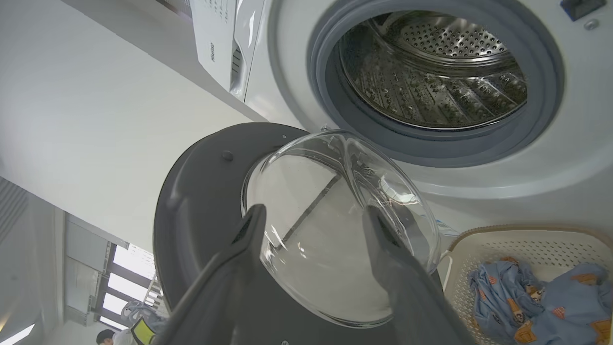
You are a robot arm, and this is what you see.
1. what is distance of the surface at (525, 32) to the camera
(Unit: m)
0.203 m.
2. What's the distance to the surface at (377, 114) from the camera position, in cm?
50.2 cm.
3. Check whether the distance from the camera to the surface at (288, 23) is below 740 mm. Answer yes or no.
Yes.
